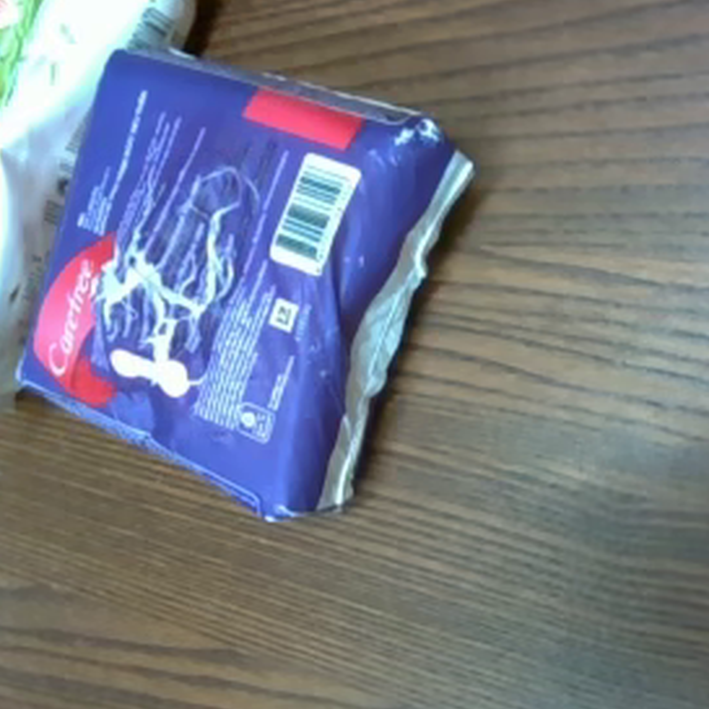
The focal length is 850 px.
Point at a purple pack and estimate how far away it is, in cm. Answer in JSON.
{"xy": [266, 188], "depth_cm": 25.3}
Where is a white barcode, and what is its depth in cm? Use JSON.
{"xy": [328, 180], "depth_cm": 24.5}
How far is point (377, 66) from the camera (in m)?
0.296
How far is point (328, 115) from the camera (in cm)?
24.8
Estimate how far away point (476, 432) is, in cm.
28.5
